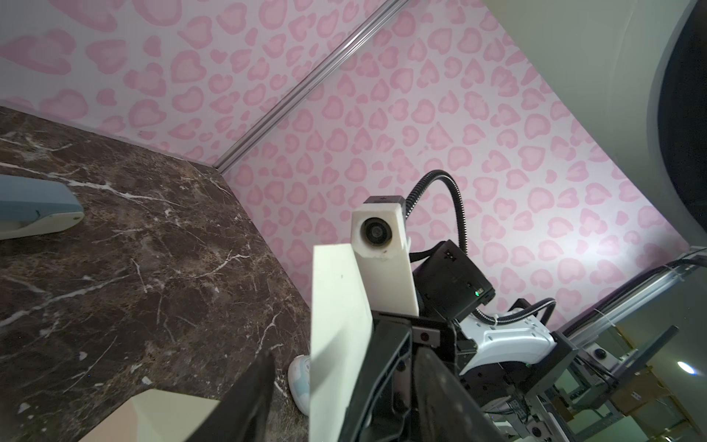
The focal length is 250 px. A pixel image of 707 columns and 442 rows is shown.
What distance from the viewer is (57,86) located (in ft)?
1.29

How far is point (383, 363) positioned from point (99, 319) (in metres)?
0.34

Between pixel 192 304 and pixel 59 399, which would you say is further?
pixel 192 304

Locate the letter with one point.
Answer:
(336, 325)

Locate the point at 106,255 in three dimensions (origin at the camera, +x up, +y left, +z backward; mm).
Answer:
(-44, 324, -338)

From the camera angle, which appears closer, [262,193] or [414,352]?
[414,352]

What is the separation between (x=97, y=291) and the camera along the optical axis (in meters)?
0.30

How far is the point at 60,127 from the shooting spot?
396 mm

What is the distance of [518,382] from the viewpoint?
15.63 inches

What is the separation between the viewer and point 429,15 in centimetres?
75.5

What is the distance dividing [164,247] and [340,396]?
17.49 inches

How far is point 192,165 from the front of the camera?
671 millimetres

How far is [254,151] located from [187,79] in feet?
1.02

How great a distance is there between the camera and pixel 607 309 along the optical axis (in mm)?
679

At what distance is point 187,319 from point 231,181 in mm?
551

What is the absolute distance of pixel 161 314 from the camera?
35.1 cm

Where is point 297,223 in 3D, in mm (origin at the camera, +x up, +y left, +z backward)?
(-10, 155, -820)

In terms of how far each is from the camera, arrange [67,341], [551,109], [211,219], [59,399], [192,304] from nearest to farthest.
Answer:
[59,399] → [67,341] → [192,304] → [211,219] → [551,109]
